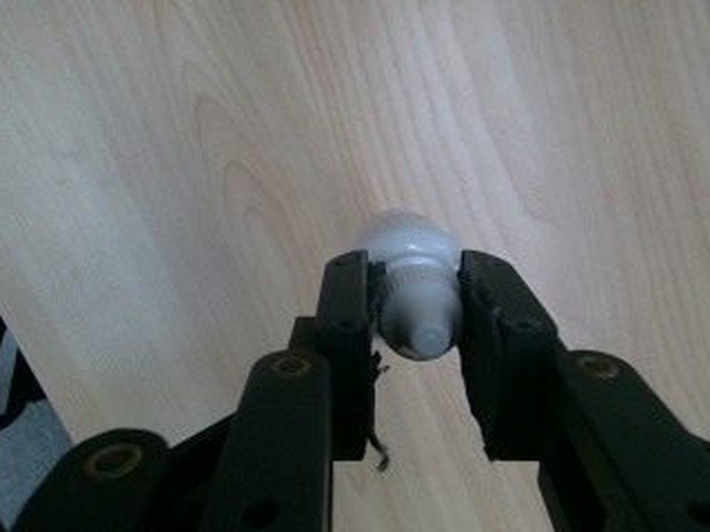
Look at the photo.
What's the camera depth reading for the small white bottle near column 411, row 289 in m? 0.095
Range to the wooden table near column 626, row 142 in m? 0.209
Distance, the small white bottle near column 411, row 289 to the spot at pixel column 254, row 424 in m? 0.044
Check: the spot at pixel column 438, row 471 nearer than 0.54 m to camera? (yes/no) Yes.
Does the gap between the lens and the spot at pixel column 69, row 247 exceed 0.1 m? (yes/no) Yes.
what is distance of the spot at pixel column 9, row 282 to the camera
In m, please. 0.223
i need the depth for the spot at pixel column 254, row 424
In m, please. 0.061
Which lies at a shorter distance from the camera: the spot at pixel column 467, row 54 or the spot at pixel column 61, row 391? spot at pixel column 467, row 54
